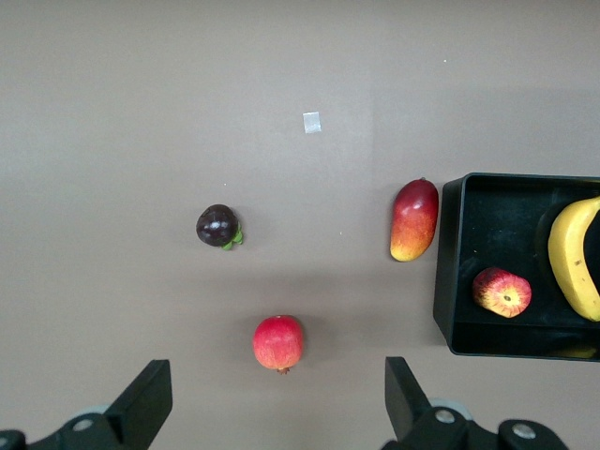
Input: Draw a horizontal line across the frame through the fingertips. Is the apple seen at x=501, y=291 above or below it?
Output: above
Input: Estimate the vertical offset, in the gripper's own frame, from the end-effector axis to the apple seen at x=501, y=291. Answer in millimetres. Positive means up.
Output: -53
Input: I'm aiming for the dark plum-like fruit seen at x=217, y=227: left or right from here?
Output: left
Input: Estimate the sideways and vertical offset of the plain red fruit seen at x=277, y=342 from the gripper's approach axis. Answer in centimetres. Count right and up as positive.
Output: -2.6, -13.1
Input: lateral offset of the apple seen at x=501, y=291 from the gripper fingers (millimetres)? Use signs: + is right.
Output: +284
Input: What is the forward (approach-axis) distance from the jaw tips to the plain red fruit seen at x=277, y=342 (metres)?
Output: 0.346
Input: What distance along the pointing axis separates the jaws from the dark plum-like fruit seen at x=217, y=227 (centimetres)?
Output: 35.9
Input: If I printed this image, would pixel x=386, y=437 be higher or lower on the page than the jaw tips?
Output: lower
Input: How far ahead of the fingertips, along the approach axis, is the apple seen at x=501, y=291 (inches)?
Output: 13.1
